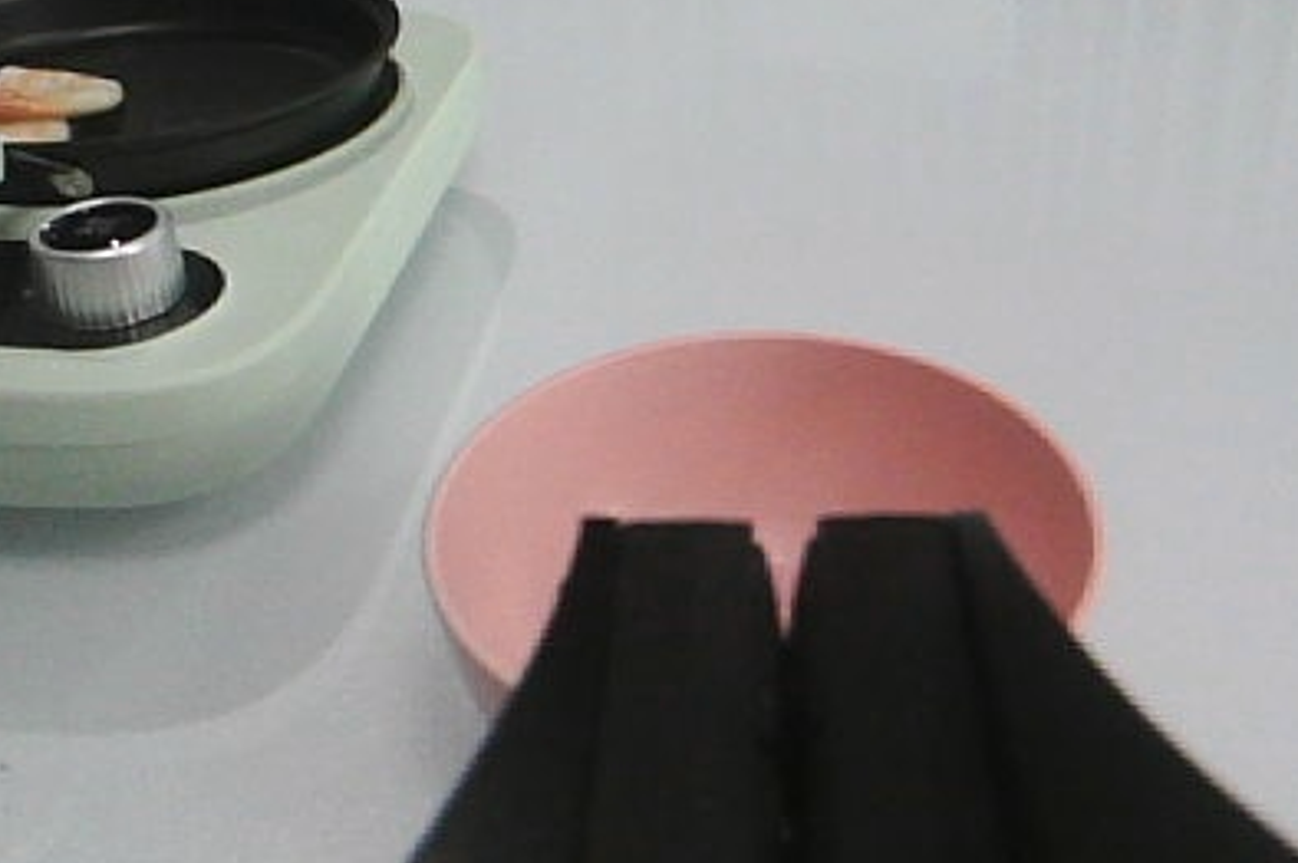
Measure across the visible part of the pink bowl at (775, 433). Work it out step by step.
Real span ≈ 13.2 cm
Edges: (428, 547), (1063, 450)
Apparent span = √((1063 − 428)² + (547 − 450)²) = 642 px
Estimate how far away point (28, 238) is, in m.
0.384
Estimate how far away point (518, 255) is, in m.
0.547
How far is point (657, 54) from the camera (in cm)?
71.7
